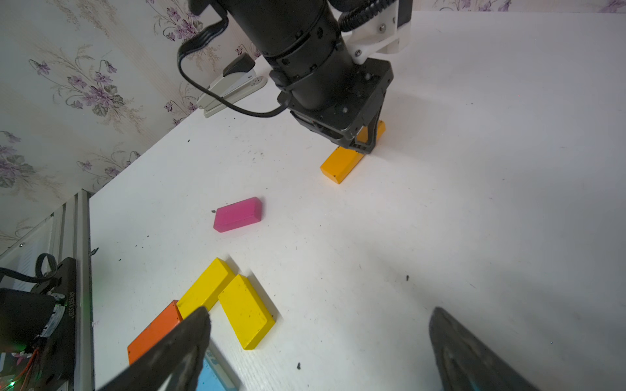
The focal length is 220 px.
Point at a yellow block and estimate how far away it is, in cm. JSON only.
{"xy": [248, 315], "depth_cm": 20.4}
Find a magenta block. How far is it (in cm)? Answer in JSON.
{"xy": [238, 215], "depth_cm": 27.7}
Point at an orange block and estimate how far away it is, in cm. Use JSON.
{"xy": [168, 318], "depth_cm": 23.2}
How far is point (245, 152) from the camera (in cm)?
36.3
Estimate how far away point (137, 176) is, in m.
0.443
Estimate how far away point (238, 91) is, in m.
0.466
